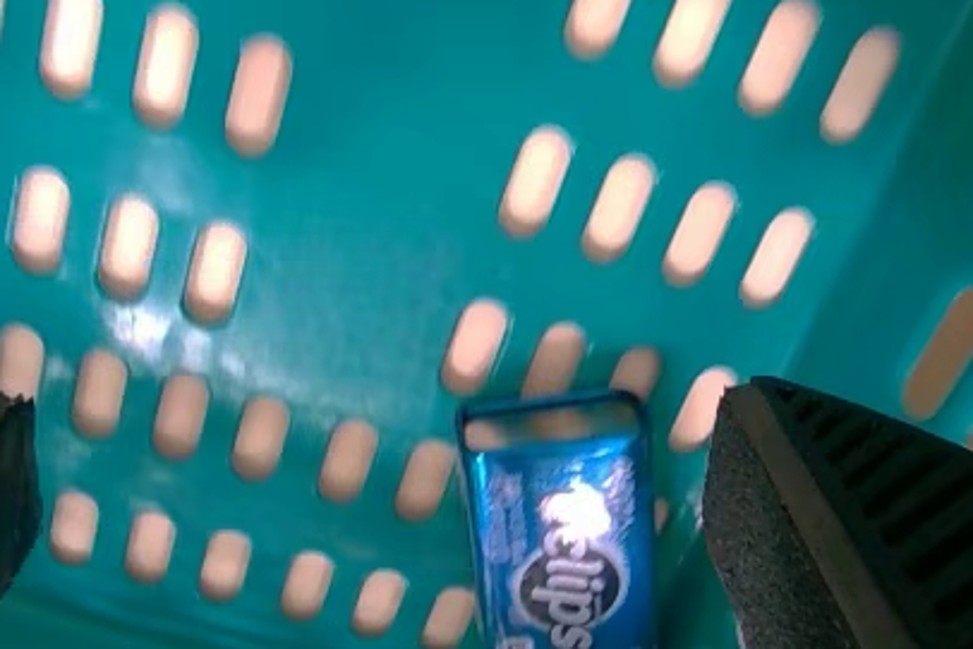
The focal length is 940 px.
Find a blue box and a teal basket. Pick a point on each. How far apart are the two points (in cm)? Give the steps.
Blue box: pixel (557, 468), depth ~ 18.9 cm
Teal basket: pixel (262, 111), depth ~ 18.2 cm
Offset in the image plane ~ 9.1 cm
Depth offset = 18.9 - 18.2 = 0.7 cm
Total distance = sqrt(offset in the image plane**2 + depth offset**2) = sqrt(9.1**2 + 0.7**2) = 9.1 cm
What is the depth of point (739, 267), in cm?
19.6
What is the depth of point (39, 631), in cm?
21.9
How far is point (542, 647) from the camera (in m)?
0.204
